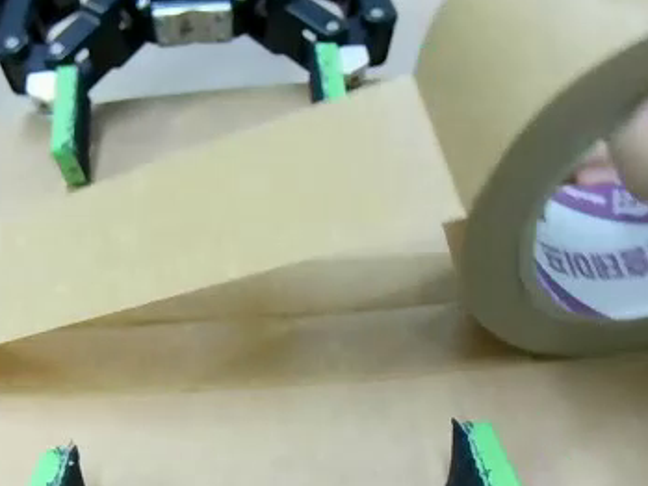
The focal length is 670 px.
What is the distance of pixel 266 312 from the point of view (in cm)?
19.8

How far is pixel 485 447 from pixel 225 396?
0.067 m

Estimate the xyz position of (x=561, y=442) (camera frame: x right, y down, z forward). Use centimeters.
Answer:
(5.8, 4.6, 15.1)

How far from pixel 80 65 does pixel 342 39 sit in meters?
0.094

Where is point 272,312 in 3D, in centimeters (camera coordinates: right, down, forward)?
(-1.5, 2.0, 19.8)

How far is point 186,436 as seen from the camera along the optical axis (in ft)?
0.499

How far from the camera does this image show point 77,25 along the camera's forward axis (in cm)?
22.6

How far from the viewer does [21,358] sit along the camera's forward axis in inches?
7.33

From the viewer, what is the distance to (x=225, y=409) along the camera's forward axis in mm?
158

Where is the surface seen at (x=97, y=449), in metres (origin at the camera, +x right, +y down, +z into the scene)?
(-0.053, 0.049, 0.149)

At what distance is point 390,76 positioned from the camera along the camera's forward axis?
478 mm

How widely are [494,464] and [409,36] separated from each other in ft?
1.499

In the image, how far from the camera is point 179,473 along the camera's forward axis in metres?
0.145

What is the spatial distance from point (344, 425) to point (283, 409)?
15 millimetres

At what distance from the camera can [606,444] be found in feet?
0.493

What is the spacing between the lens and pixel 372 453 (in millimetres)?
149
